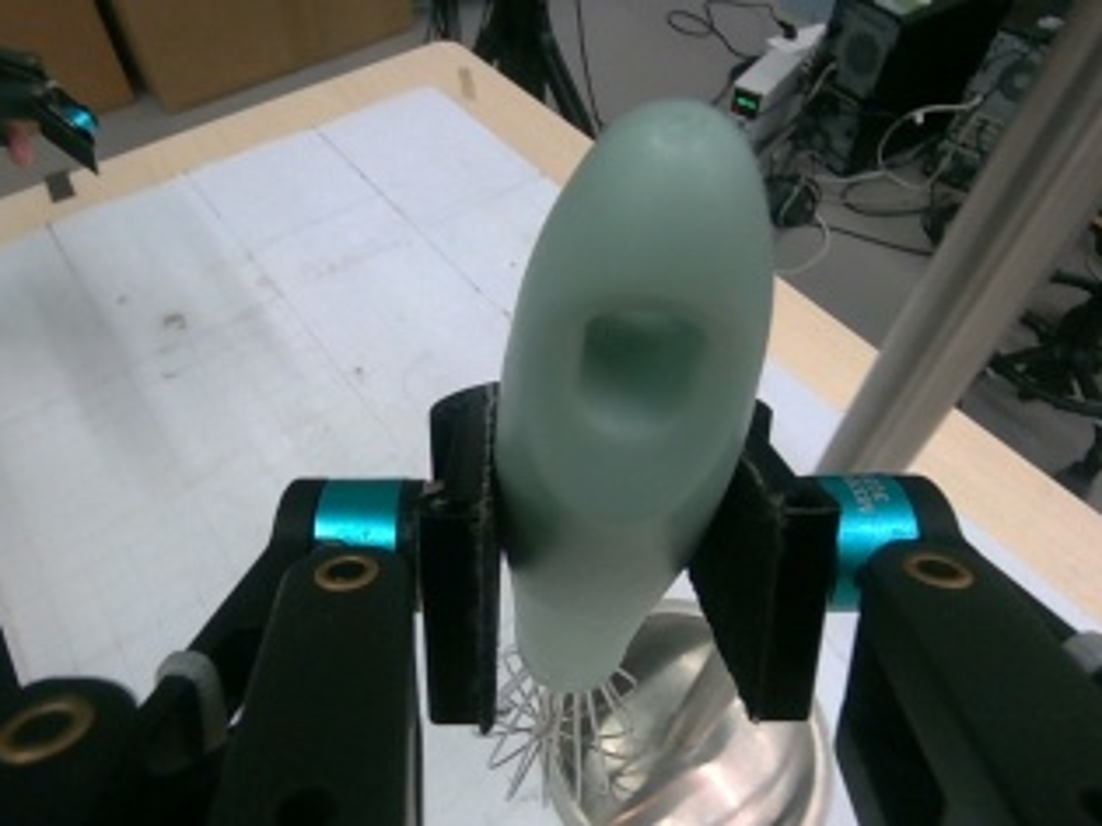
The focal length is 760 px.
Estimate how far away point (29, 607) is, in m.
0.439
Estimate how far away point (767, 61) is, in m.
1.805
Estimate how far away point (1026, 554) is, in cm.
47.1
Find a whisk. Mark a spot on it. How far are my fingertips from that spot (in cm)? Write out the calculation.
Where the fingertips would meet: at (573, 463), depth ≈ 11.2 cm
Whisk: at (634, 351), depth ≈ 7.7 cm
Forward = object depth − fingertip depth = 7.7 − 11.2 = -3.5 cm
Right of the fingertips ≈ 0.3 cm
Down from the fingertips ≈ -1.3 cm
Distance = √(forward² + right² + down²) = √((-3.5)² + 0.3² + (-1.3)²) = 3.7 cm
